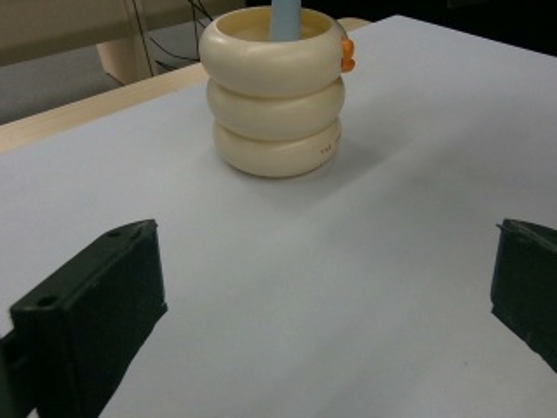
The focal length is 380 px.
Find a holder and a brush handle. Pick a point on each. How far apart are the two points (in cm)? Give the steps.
Holder: pixel (275, 96), depth ≈ 24.3 cm
Brush handle: pixel (286, 18), depth ≈ 25.1 cm
Gap in the image plane ≈ 5.6 cm
Depth gap = 25.1 - 24.3 = 0.8 cm
Total distance = √(gap in the image plane² + depth gap²) = √(5.6² + 0.8²) = 5.7 cm
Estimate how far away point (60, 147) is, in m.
0.321
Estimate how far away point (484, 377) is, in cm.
18.6
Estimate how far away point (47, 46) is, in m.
1.355
